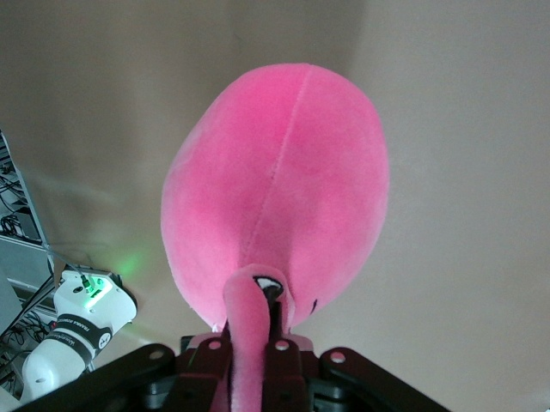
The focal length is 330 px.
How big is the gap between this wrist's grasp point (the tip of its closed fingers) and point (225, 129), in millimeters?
106

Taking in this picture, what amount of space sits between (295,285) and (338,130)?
0.274 feet

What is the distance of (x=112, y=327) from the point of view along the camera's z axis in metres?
0.797

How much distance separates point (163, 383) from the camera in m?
0.108

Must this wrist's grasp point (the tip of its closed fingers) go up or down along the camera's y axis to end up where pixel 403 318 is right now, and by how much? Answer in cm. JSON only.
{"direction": "down", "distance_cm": 14.5}

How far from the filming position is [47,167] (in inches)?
27.19

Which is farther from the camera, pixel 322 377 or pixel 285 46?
pixel 285 46

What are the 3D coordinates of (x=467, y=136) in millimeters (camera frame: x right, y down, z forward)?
(250, -97, 435)

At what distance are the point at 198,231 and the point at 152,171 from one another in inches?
19.50

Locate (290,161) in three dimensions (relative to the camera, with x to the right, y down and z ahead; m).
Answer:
(0.006, -0.023, 0.164)

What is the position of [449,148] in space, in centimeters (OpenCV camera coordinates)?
(23.3, -8.4, 45.0)

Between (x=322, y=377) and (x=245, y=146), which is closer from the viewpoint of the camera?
(x=322, y=377)

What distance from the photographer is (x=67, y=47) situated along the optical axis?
0.529m

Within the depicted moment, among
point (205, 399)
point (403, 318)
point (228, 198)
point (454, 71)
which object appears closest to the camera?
point (205, 399)

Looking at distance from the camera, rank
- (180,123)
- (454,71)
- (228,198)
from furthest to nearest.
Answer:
1. (180,123)
2. (454,71)
3. (228,198)

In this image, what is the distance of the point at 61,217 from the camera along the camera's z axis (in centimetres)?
76.7

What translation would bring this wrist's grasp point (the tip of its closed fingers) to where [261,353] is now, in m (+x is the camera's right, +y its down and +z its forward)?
(0.005, -0.011, -0.045)

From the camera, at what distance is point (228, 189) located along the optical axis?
16.2cm

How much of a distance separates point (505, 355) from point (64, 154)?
3.041 feet

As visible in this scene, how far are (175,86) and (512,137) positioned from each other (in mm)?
476

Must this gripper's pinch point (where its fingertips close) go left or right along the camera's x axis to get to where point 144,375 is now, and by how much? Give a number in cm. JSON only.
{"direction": "left", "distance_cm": 3.1}

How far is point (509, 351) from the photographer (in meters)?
0.604

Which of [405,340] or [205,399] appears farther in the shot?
[405,340]

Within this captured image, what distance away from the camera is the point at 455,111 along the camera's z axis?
1.391ft

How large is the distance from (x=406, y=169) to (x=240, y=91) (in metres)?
0.362

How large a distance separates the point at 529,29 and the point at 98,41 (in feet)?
1.883

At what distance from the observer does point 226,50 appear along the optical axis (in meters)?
0.462
